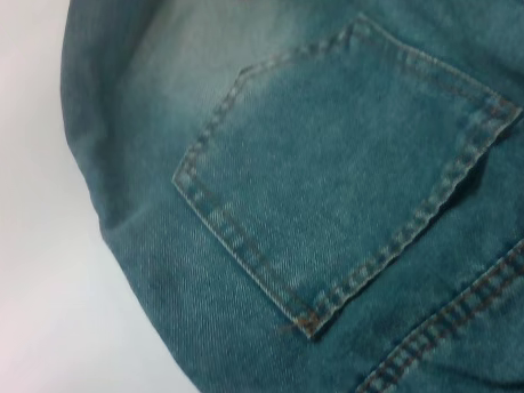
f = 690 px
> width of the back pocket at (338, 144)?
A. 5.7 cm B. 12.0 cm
B
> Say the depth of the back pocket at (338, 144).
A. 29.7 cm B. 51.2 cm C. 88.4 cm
A
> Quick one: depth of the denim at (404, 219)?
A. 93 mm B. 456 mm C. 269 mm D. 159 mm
C
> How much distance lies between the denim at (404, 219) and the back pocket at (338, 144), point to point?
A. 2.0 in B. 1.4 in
A
